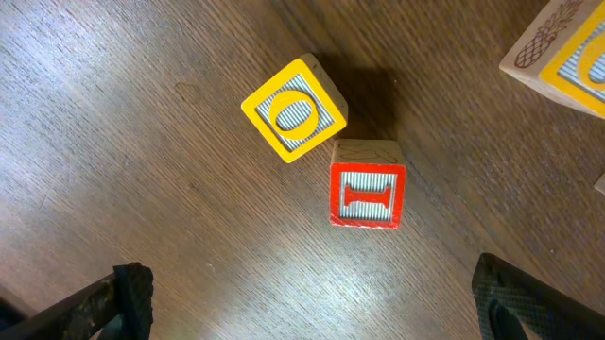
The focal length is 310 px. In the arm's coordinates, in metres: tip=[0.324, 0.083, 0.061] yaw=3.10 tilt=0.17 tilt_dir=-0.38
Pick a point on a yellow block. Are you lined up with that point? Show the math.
Yellow block: at (312, 90)
Going straight down, the gripper lands at: (322, 182)
Error right in the image ≈ -0.003 m
Error up in the image ≈ 0.051 m
Image right, in the arm's axes = (cos(yaw), sin(yaw)) = (cos(3.10), sin(3.10)) = (-0.999, 0.042)
Image up, in the arm's axes = (-sin(yaw), cos(yaw)) = (-0.042, -0.999)
Move = error right × image right + error up × image up = -0.003 × (-0.999, 0.042) + 0.051 × (-0.042, -0.999) = (0.001, -0.051) m
Target = tip + move = (0.324, 0.083) + (0.001, -0.051) = (0.325, 0.032) m
Length of the move = √(0.001² + (-0.051)²) = 0.051 m
Lined up (within 0.02 m)? 0.051 ≥ 0.02, so no
